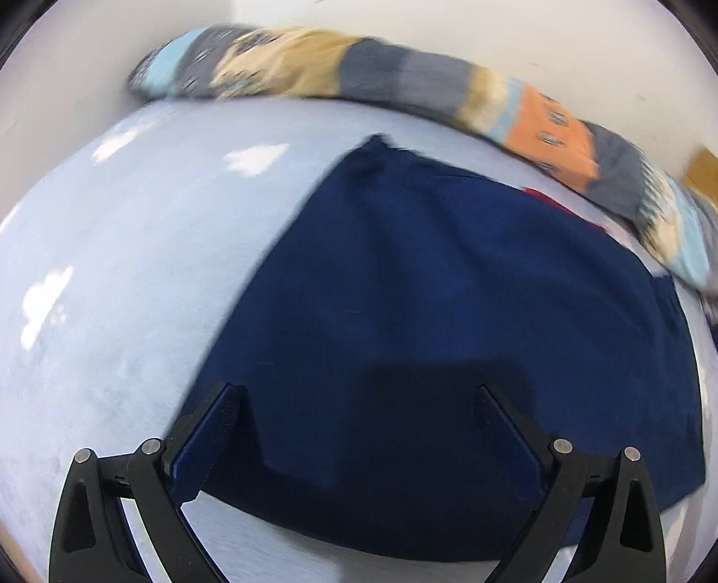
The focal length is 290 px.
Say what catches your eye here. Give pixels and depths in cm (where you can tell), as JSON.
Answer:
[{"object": "white wall", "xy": [451, 29]}, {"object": "large navy blue garment", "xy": [451, 317], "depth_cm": 15.7}, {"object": "pale blue bed sheet", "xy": [104, 294]}]

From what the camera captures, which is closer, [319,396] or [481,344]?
[319,396]

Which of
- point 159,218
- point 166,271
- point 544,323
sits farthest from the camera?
point 159,218

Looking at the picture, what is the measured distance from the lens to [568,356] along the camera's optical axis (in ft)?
0.48

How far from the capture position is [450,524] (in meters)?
0.09

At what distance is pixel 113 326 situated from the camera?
0.15 meters

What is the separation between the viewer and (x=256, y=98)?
17.90 inches

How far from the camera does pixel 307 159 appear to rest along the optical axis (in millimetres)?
300

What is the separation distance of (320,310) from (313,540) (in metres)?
0.12

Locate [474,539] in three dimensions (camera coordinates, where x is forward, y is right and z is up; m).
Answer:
(0.086, 0.054, -0.112)

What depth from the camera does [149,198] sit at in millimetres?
241

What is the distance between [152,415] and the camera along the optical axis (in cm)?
12.3

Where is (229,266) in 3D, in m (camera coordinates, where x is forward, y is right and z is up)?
(0.194, -0.094, 0.019)

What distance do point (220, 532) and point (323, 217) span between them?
0.648 feet

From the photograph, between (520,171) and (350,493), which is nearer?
(350,493)

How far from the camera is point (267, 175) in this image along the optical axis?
27.3cm

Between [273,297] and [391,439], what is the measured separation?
9.2 cm

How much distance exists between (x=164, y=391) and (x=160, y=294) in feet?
0.24
